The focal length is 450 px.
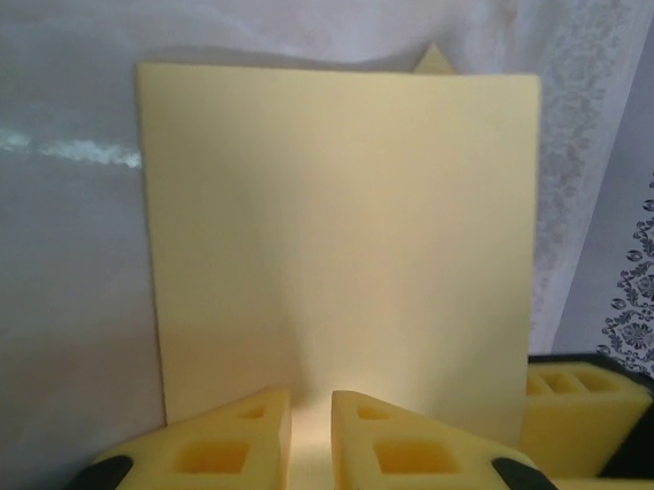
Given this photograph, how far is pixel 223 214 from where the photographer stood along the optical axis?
7.1 centimetres

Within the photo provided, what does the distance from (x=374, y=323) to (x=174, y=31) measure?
0.066m

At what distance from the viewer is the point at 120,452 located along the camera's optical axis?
0.063m

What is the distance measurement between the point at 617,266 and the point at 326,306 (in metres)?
0.570

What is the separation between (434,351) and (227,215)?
2.33 inches

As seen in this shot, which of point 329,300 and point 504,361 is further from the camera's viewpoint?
point 504,361

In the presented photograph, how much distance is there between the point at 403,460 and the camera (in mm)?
72

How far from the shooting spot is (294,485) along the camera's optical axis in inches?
3.66

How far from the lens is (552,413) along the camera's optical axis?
0.118m

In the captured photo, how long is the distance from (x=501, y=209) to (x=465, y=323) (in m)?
0.027

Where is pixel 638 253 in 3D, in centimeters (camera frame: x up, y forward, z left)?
(-1.0, 53.3, -35.9)

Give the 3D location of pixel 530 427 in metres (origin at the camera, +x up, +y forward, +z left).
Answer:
(-0.047, 0.118, -0.052)

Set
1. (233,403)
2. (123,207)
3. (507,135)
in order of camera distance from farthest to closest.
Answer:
(507,135) > (233,403) > (123,207)

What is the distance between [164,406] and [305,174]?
46 millimetres

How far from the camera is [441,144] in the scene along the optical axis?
3.76 inches

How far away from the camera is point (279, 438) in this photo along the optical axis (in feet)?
0.228

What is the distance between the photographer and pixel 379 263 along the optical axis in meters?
0.094

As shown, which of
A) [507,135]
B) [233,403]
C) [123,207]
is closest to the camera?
[123,207]

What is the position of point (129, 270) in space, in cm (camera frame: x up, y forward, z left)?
(-0.4, 6.1, 2.7)

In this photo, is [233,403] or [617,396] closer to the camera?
[233,403]

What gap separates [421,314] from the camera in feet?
0.332

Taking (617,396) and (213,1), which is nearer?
(213,1)

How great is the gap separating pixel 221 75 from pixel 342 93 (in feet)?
0.084
